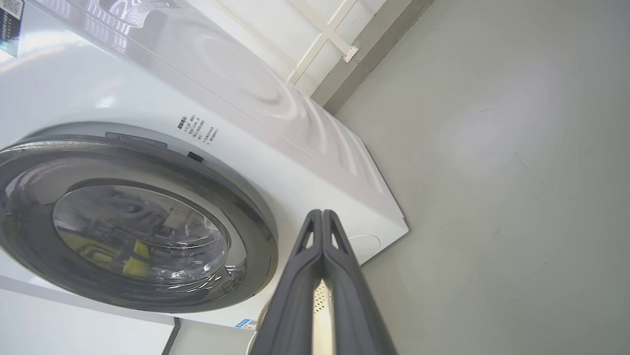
Q: Check which of the point at [302, 69] and the point at [274, 175] is farther from the camera.
A: The point at [302, 69]
Q: Find the distance between the point at [183, 80] and the camera. (Unit: millimetres)
A: Approximately 299 millimeters
Q: Where along the depth axis is the point at [560, 232], counting from the camera (millimetres)?
A: Approximately 314 millimeters
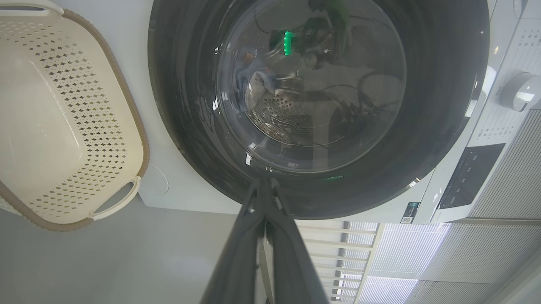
Q: Check which of the point at [373, 40] and the point at [390, 162] is farther from the camera.
A: The point at [390, 162]
Q: Find the distance between the point at [163, 69] and the camera. (Unit: millimetres)
A: Approximately 299 millimeters
Q: Where along the depth axis is the point at [54, 57], counting from the camera (millimetres)?
A: Approximately 327 millimeters
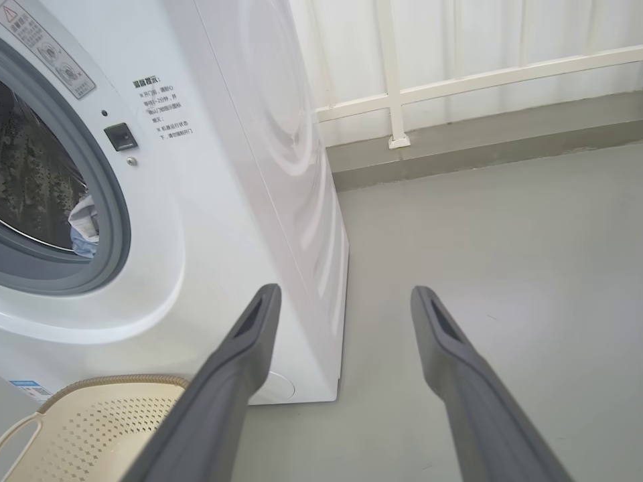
Q: Check which of the point at [341, 428] and the point at [463, 199] is farther from the camera.
A: The point at [463, 199]
Q: Find the distance between the point at [382, 55] and the camera. (Unit: millimetres)
A: Approximately 899 millimeters
Q: Where along the depth axis is the point at [462, 88], counting from the camera (millimetres)?
A: Approximately 892 millimeters
